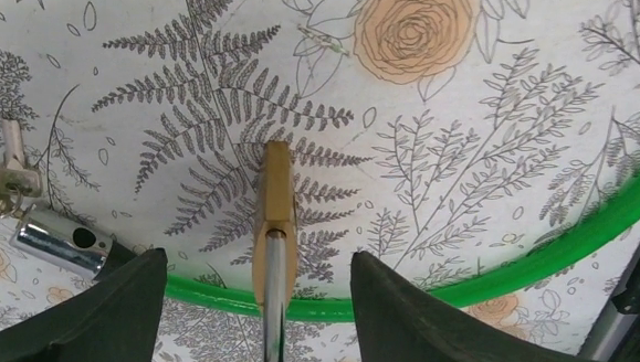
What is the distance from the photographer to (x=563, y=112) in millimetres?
191

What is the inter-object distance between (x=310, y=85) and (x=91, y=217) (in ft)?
0.397

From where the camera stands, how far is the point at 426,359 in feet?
0.268

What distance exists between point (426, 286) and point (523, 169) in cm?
8.4

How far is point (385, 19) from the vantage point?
0.162m

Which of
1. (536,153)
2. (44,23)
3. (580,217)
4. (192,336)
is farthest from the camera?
(192,336)

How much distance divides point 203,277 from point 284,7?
0.148 m

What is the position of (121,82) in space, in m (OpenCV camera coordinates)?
(-0.073, -0.036, 0.168)

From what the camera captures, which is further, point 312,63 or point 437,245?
point 437,245

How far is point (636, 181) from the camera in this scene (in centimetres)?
21.5

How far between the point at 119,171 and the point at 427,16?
0.439ft

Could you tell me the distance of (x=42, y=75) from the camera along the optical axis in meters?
0.164

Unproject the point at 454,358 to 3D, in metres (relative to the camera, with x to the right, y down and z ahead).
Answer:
(0.019, 0.026, 0.071)

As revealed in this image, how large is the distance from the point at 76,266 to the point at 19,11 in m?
0.109

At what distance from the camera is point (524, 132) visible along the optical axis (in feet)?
0.644

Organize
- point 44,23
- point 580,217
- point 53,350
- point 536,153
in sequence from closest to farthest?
point 53,350 < point 44,23 < point 536,153 < point 580,217

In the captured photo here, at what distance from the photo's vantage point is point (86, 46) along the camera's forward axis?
0.519 ft

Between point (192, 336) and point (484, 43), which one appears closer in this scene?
point (484, 43)

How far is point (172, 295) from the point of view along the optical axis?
233mm

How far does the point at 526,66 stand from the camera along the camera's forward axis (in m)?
0.177

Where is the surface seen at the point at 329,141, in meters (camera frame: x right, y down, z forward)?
(0.003, -0.016, 0.193)

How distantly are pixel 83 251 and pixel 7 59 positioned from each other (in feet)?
0.282

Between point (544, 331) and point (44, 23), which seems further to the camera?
point (544, 331)
